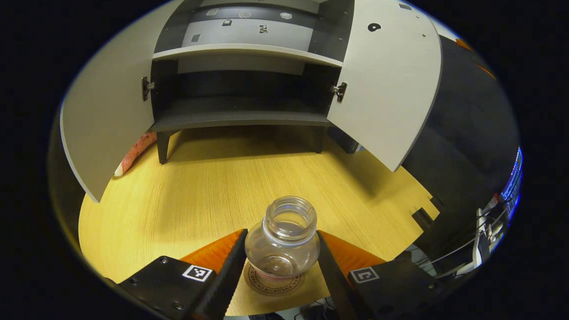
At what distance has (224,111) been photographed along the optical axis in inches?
12.91

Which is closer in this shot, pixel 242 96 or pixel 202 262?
pixel 202 262

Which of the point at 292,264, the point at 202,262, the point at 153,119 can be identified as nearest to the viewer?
the point at 202,262

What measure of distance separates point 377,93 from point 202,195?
0.387 m

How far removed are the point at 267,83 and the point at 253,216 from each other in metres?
0.488

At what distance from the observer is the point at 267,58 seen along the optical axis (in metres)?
0.444

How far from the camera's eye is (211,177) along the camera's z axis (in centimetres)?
30.6

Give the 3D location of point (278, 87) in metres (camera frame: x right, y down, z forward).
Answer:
(-0.021, -0.298, 0.524)

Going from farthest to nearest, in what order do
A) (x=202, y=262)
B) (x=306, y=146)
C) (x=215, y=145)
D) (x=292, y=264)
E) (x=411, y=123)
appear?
(x=306, y=146) → (x=215, y=145) → (x=411, y=123) → (x=292, y=264) → (x=202, y=262)

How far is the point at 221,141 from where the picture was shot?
1.384ft

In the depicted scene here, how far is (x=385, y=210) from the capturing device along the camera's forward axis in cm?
28.8

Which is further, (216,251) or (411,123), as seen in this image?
(411,123)

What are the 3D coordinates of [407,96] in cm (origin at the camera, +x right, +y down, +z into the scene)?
(19.0, -11.5, 17.2)

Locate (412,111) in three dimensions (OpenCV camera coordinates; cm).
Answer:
(19.1, -8.6, 16.9)

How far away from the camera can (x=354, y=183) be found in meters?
0.353

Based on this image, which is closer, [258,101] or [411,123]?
[411,123]

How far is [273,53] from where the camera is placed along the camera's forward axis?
0.964ft

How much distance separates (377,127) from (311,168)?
19.1 centimetres

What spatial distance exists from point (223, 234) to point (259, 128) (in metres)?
0.391

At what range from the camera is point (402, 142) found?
194 mm

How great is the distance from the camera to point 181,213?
0.222 metres

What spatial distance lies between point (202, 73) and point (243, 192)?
45.9 centimetres

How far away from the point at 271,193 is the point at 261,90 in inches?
16.46
